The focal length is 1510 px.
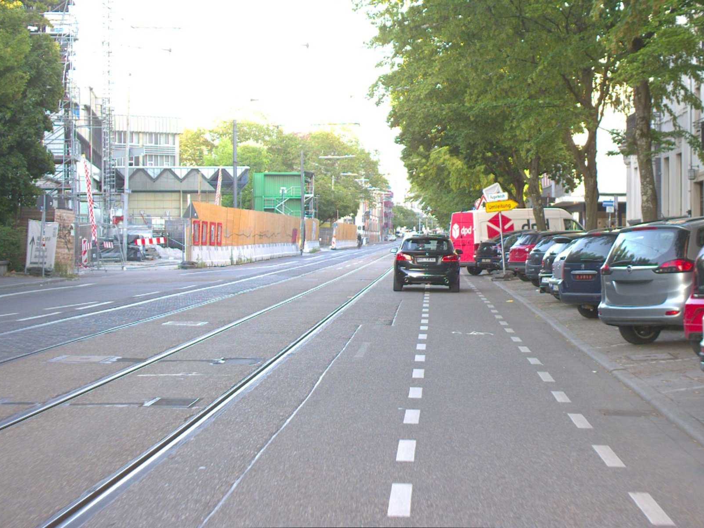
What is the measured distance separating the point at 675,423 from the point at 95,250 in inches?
2230

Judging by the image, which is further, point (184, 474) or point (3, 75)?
point (3, 75)

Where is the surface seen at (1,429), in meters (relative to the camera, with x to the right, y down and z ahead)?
(-2.60, 1.22, 11.20)

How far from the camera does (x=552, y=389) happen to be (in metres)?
14.7

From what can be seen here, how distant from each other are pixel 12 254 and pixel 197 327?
31355 millimetres

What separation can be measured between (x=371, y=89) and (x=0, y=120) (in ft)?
36.2

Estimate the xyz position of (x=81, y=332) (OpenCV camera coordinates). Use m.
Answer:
(-3.80, 0.95, 21.16)

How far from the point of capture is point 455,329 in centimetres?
2303

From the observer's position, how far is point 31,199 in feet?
182

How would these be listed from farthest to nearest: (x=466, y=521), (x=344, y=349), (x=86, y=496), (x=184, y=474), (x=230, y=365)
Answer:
1. (x=344, y=349)
2. (x=230, y=365)
3. (x=184, y=474)
4. (x=86, y=496)
5. (x=466, y=521)

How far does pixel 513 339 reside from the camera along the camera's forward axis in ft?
69.4

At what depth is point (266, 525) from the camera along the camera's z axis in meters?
7.70

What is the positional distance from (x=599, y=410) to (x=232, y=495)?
526cm

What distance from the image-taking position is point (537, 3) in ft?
119

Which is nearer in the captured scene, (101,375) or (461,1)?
(101,375)

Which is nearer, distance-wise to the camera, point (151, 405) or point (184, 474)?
point (184, 474)

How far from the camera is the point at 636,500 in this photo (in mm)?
8508

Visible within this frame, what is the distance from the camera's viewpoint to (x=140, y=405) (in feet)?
41.3

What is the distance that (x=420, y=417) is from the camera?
1218 cm

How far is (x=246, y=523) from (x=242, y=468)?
5.90 ft

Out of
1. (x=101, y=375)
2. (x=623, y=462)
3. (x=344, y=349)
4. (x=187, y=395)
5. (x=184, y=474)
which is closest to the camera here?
(x=184, y=474)

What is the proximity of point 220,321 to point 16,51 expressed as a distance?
20747 millimetres

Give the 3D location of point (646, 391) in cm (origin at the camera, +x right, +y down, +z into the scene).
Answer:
(285, 123, 1458)
